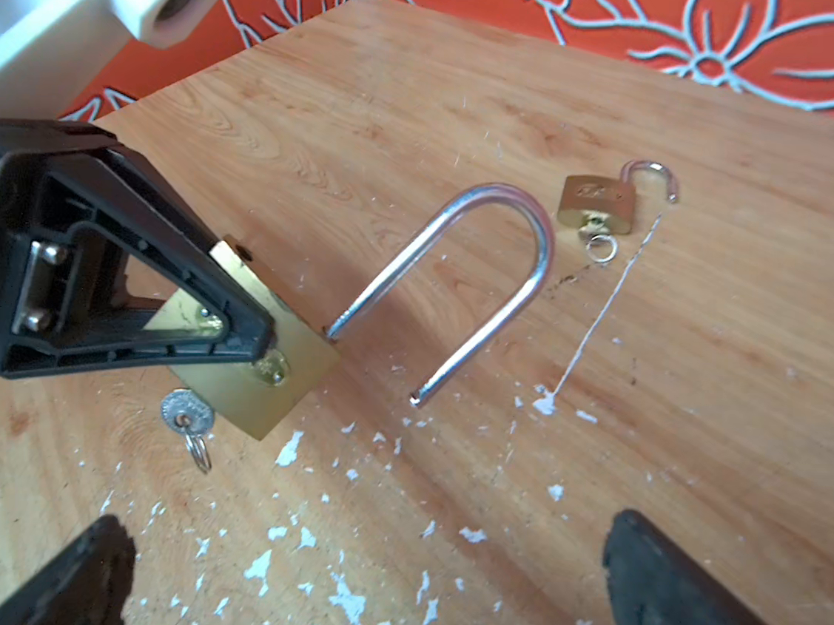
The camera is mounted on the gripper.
- Does the long-shackle padlock at 282,396 lie closer than 40 millimeters to the tips of the claw?
- No.
